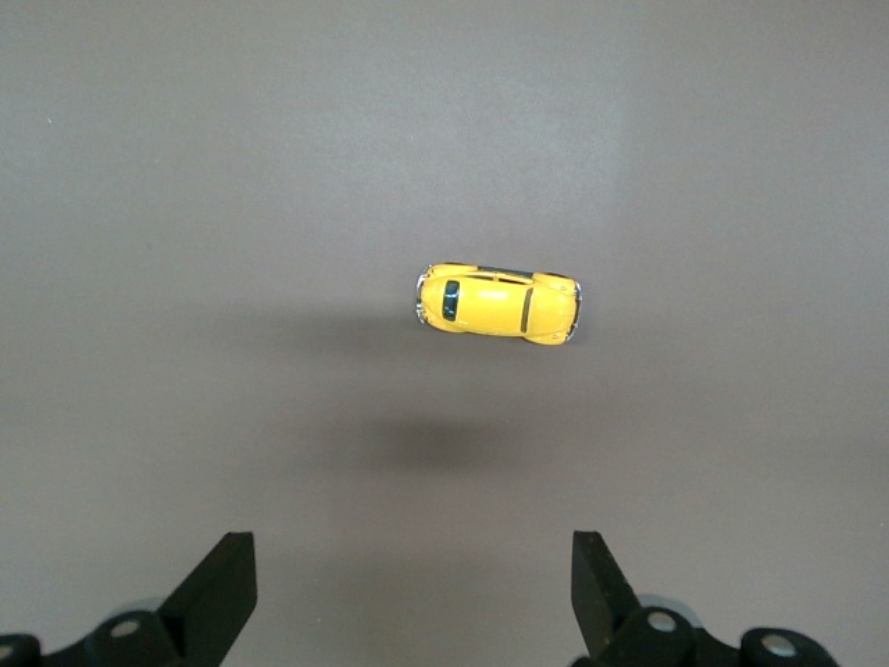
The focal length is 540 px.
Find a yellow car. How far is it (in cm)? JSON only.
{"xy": [461, 298], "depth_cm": 34.8}
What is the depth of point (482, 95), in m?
0.351
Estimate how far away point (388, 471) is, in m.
0.403
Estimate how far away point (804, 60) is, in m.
0.348
